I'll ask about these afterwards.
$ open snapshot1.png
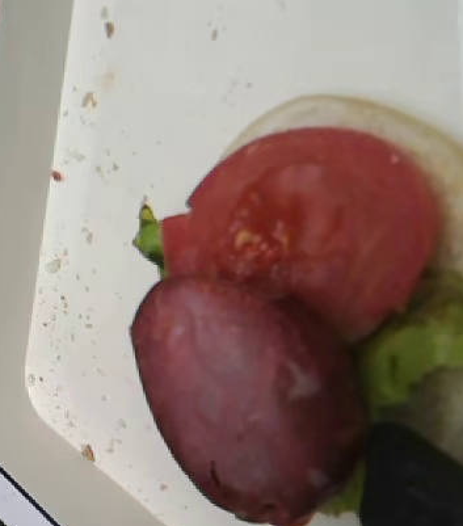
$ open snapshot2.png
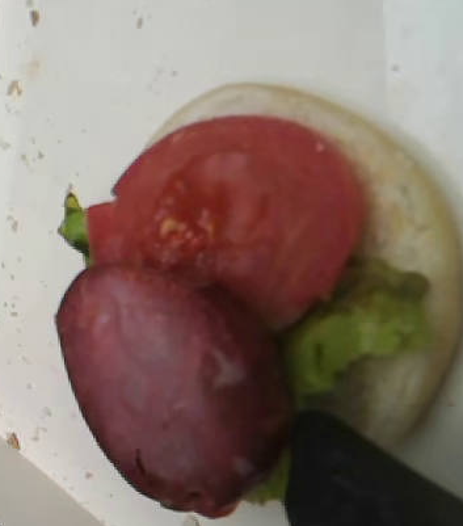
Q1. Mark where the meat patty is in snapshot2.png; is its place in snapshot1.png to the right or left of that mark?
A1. Right

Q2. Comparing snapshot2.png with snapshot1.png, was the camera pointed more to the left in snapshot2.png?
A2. No

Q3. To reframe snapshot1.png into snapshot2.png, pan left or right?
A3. Right

